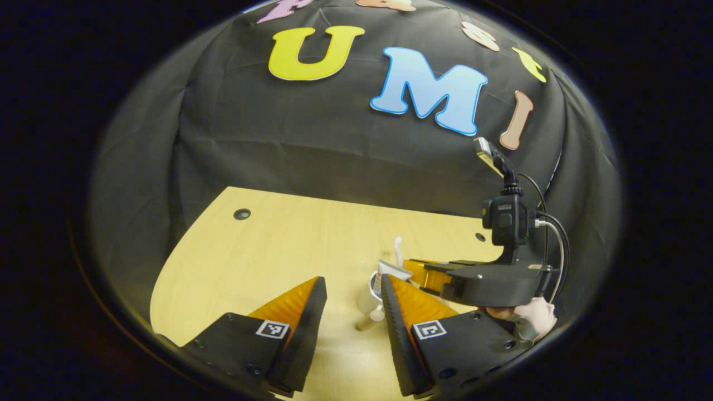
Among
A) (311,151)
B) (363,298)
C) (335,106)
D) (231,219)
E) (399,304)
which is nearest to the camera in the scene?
(399,304)

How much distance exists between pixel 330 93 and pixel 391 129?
249 millimetres

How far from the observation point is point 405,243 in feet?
1.667

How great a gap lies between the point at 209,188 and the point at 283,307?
872 millimetres

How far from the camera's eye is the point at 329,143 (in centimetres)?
57.3

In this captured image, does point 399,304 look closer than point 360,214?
Yes

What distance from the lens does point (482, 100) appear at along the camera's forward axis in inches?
16.95

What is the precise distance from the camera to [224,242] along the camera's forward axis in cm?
34.4

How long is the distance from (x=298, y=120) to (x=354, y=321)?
25.87 inches

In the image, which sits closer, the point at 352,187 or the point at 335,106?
the point at 335,106

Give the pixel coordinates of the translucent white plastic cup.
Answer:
[370, 289]

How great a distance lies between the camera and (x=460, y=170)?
0.623m

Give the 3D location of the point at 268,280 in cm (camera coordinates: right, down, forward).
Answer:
(-18.4, 18.5, 30.2)

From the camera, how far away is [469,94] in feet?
1.417

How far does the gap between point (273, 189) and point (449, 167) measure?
0.717 metres

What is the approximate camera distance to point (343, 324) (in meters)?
0.255

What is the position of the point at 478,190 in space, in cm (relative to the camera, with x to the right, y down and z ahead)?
(57.2, -6.3, 68.2)

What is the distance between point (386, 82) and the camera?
1.474 feet
